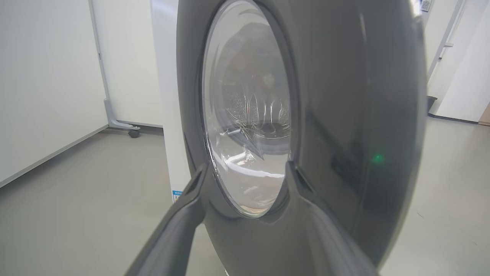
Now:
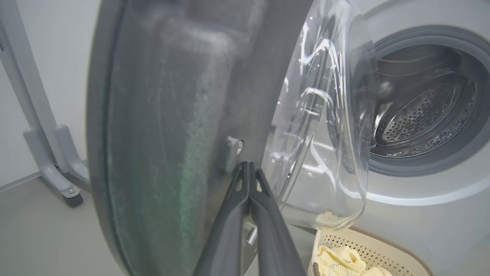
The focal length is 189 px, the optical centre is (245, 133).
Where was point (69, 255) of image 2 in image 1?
out of view
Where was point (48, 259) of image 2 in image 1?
out of view
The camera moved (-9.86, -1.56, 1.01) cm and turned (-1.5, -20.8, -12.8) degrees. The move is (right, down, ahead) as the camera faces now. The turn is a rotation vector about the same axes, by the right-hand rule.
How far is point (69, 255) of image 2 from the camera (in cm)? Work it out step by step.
In image 1: out of view, so can't triangulate
Estimated depth ≈ 45.0 cm
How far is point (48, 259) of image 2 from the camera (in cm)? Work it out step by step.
In image 1: out of view, so can't triangulate
Estimated depth ≈ 43.0 cm
